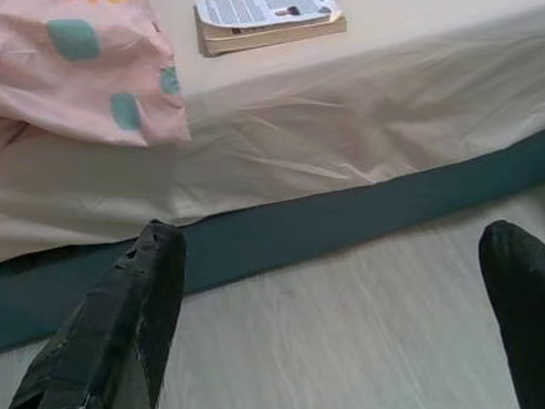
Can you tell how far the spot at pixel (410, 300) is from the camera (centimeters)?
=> 91.8 cm from the camera.
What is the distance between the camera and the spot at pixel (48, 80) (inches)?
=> 23.1 in from the camera.
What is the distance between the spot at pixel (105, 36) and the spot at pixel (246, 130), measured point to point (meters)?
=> Around 0.211 m, point to point.
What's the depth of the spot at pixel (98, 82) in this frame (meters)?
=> About 0.605 m.
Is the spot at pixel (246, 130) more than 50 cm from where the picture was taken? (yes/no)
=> Yes.
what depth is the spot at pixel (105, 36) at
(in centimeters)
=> I'd estimate 58.2 cm.
